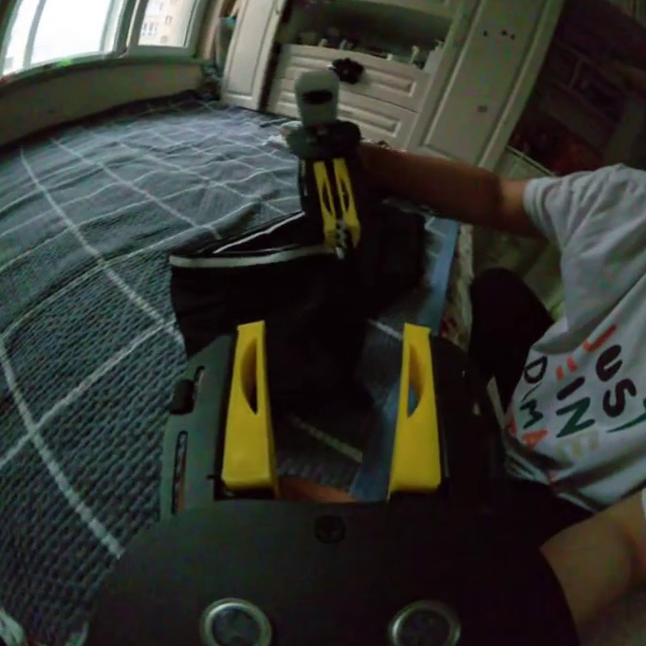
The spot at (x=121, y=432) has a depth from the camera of 29.6 cm.
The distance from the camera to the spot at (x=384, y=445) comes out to 38.9 cm.
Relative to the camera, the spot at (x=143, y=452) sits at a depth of 28.8 cm.
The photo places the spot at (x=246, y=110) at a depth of 226.3 cm.
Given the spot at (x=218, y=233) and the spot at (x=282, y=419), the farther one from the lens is the spot at (x=218, y=233).
